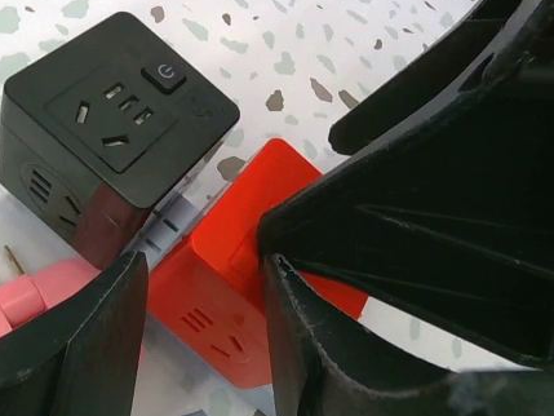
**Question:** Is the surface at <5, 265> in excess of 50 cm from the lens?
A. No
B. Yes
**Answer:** A. No

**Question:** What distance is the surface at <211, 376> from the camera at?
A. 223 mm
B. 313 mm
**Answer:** A. 223 mm

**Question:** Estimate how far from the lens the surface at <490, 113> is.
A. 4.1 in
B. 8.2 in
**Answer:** A. 4.1 in

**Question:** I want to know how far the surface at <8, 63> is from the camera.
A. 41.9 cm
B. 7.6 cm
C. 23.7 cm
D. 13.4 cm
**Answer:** C. 23.7 cm

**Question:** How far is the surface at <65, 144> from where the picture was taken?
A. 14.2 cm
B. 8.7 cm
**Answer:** A. 14.2 cm

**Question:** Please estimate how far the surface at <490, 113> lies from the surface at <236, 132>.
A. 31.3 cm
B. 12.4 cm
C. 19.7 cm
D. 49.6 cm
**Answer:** C. 19.7 cm

